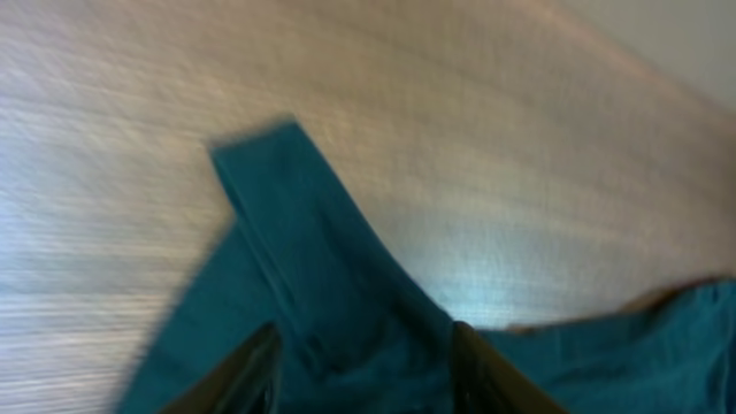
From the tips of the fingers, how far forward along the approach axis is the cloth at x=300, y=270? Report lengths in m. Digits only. 0.07
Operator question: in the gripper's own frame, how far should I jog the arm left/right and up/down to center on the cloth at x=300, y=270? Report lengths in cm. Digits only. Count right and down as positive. -3, 3
